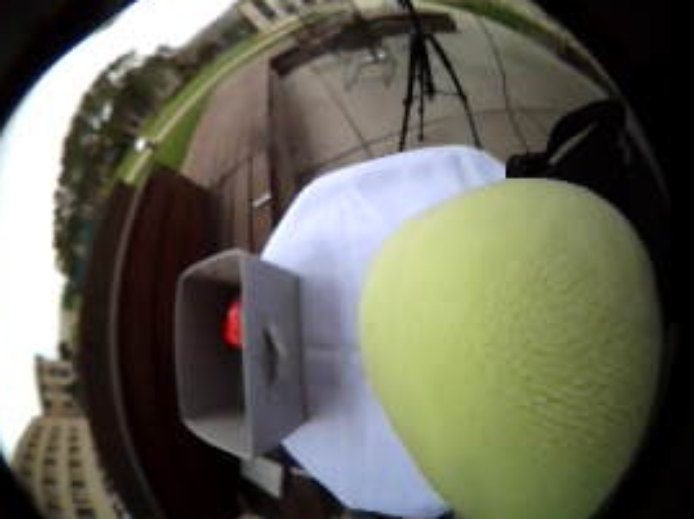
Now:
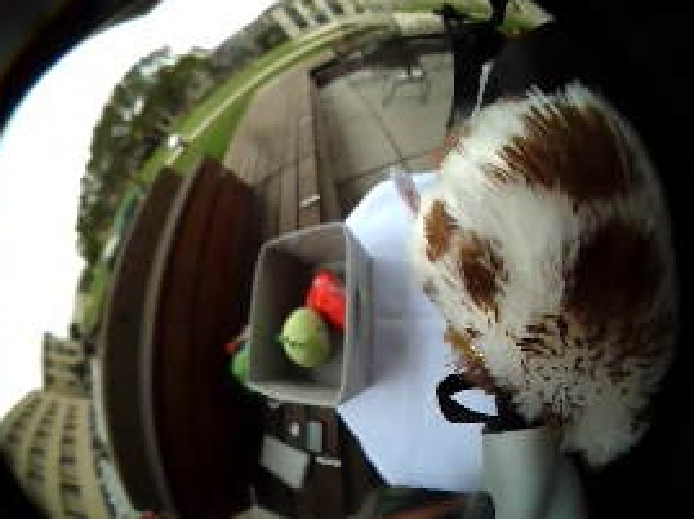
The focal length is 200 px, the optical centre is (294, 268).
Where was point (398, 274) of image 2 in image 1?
[332, 297]
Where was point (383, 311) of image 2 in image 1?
[315, 341]
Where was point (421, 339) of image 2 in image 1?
[357, 374]
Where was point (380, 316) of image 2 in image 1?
[312, 347]
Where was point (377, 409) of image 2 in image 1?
[317, 444]
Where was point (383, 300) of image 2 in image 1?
[315, 328]
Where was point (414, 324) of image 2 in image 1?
[348, 356]
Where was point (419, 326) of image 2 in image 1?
[353, 360]
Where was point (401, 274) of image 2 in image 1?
[334, 297]
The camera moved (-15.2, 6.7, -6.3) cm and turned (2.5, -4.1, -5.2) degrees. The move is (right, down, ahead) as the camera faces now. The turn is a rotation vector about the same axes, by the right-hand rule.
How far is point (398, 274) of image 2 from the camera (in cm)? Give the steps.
In image 1: (332, 297)
Lens distortion: too large to triangulate
Estimated depth ≈ 43.5 cm
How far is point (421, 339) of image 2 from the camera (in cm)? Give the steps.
In image 1: (357, 374)
Lens distortion: too large to triangulate
Estimated depth ≈ 36.7 cm
